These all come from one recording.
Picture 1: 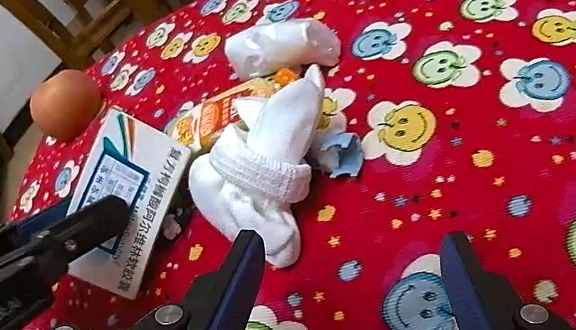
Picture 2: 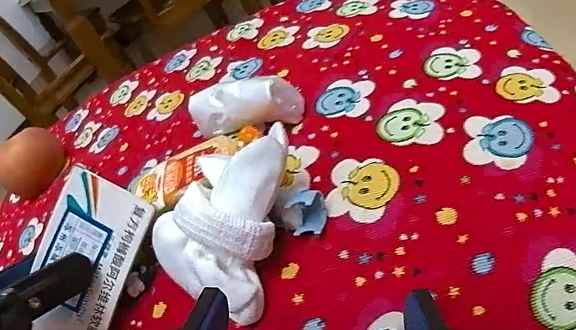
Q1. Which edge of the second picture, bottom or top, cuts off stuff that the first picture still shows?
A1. bottom

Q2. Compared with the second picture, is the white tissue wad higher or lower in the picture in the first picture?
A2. higher

